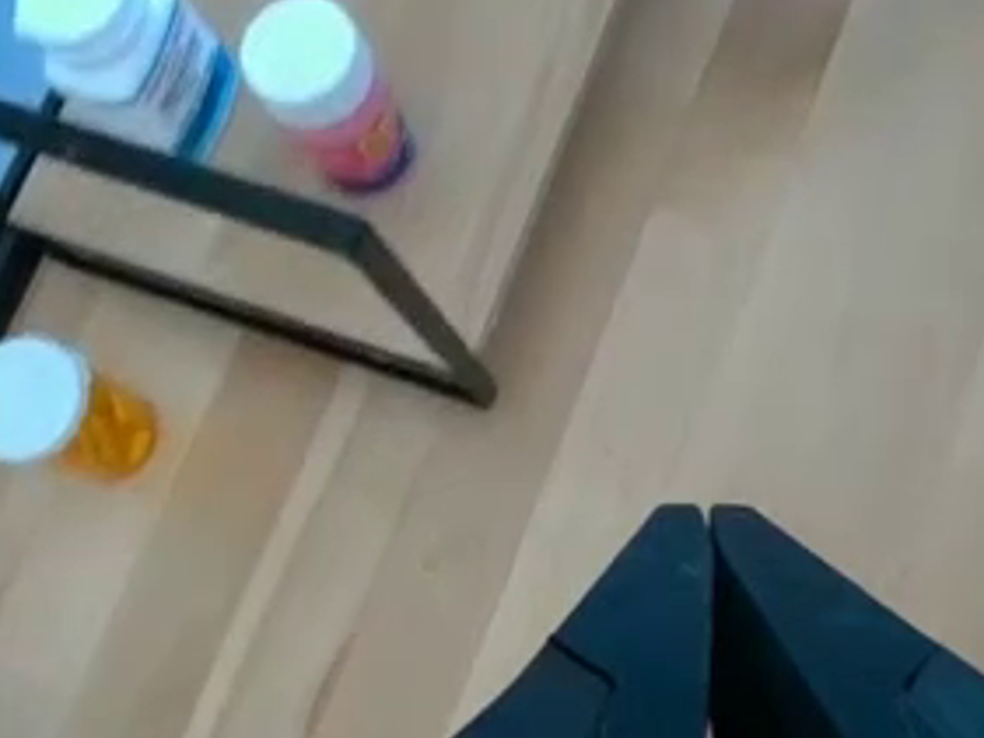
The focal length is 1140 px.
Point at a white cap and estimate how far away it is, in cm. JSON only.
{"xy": [29, 382], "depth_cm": 40.3}
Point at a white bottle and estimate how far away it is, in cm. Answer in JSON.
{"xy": [138, 68], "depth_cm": 37.9}
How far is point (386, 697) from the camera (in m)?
0.425
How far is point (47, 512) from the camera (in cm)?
45.6
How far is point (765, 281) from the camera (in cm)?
45.3
